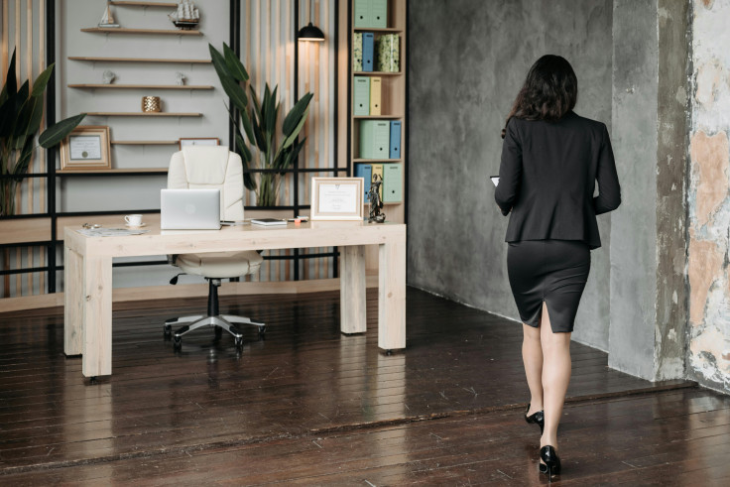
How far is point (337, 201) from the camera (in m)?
5.023
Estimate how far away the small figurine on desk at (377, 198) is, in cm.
510.9
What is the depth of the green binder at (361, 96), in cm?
694.1
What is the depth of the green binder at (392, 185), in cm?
710.9
